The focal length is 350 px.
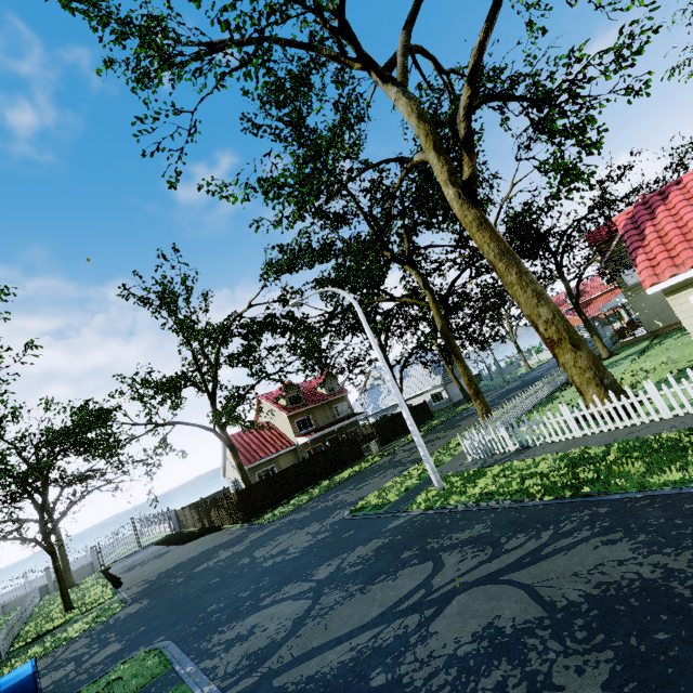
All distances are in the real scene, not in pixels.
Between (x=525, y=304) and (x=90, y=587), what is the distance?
34.1m

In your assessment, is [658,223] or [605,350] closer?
[658,223]

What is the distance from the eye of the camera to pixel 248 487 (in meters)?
24.3

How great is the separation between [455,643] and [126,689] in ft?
25.3

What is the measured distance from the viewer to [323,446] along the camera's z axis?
34594 mm

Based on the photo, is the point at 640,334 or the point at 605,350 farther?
the point at 640,334

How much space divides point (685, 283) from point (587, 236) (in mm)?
20352

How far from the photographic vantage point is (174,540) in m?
31.4

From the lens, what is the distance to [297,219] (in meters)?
22.3

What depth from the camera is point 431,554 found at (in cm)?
788

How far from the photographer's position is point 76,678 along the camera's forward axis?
9.76 metres

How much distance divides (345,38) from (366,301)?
14.3m

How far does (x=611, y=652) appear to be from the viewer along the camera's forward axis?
12.6 ft

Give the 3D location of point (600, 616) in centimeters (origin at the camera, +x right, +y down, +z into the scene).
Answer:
(319, 340, 436)

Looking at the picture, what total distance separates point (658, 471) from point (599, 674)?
4860mm

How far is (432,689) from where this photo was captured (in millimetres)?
4391

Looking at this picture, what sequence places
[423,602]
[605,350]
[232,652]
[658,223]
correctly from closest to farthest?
1. [423,602]
2. [232,652]
3. [658,223]
4. [605,350]

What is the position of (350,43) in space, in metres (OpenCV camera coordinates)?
(0.17, -13.38, 15.32)

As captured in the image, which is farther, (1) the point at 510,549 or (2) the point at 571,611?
(1) the point at 510,549

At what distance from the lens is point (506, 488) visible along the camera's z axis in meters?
9.61

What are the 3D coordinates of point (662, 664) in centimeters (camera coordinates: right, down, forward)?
(319, 322, 351)

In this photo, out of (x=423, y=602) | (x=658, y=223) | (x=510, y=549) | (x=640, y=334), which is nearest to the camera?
(x=423, y=602)

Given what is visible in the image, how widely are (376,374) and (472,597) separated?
4755 centimetres
